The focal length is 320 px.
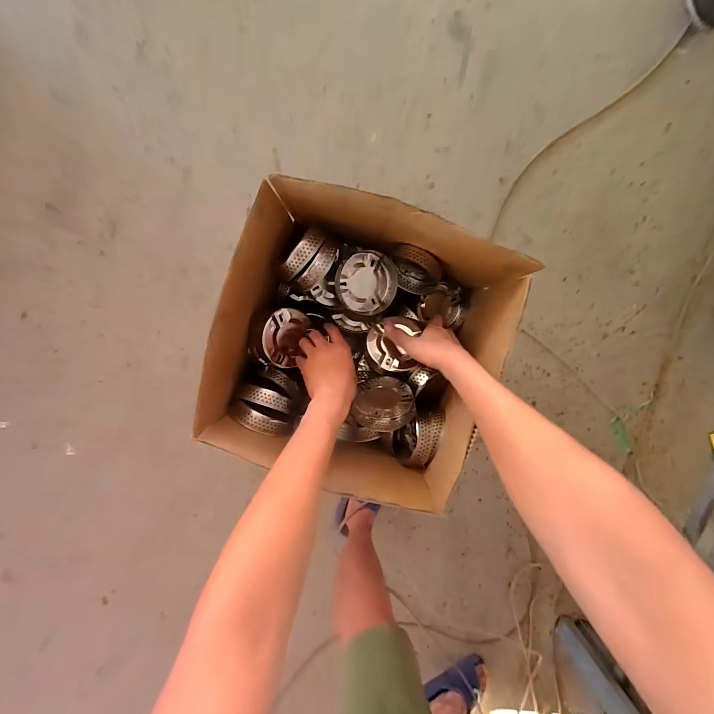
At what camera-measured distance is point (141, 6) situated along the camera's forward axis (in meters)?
0.796

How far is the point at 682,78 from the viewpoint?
849 mm

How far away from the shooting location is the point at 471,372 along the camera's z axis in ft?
1.228

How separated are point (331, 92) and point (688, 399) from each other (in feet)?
4.339

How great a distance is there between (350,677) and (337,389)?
0.390 metres

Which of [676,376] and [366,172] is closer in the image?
[366,172]

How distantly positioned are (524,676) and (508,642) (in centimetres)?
16.1

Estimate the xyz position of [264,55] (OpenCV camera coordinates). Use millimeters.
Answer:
(-237, -774, 819)

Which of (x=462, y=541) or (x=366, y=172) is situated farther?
(x=462, y=541)

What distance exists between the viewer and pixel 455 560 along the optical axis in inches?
40.08

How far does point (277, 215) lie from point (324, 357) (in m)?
0.211

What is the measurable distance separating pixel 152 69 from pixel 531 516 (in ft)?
4.017

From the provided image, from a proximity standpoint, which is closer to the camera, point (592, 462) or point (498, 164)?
point (592, 462)

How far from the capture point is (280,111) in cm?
82.5

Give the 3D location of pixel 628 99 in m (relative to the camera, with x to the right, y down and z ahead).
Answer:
(0.743, -0.703, 0.871)

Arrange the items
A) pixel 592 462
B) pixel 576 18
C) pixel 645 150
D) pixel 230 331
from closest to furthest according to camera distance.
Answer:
1. pixel 592 462
2. pixel 230 331
3. pixel 576 18
4. pixel 645 150

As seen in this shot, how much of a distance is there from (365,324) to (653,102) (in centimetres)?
104.7

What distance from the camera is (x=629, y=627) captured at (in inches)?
7.51

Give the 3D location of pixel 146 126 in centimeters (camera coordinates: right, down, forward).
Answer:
(-54.0, -59.3, 81.9)

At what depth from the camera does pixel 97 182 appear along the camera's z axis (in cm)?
83.1

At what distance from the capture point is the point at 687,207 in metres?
0.883

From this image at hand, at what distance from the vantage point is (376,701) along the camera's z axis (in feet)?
1.290

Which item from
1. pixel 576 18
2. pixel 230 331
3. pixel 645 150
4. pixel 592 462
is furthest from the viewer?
pixel 645 150
